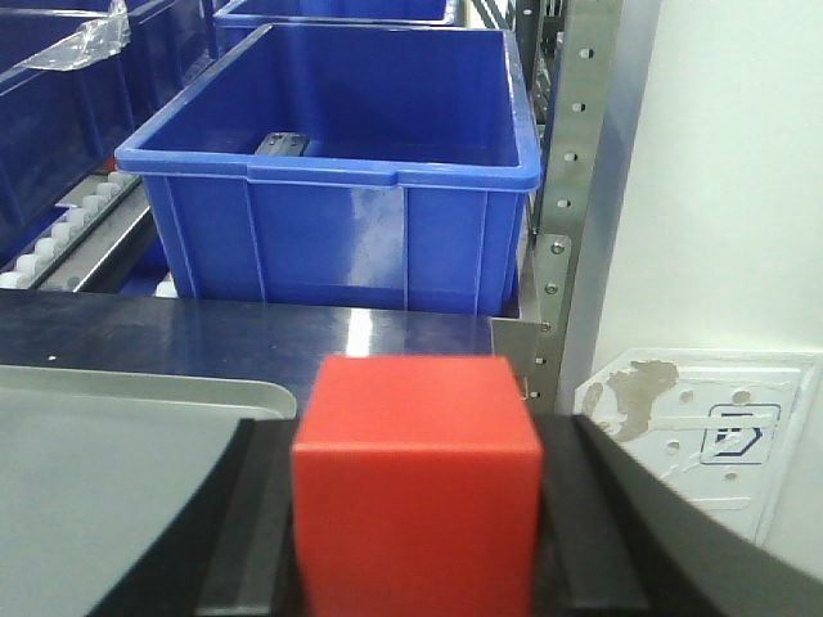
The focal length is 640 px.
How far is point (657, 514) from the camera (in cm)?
7.6
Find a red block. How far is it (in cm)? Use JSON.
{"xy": [418, 455], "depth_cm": 8.0}
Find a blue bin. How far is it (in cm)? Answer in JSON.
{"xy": [395, 212], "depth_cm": 53.6}
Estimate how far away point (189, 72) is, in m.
1.16
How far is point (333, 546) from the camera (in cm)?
8.2
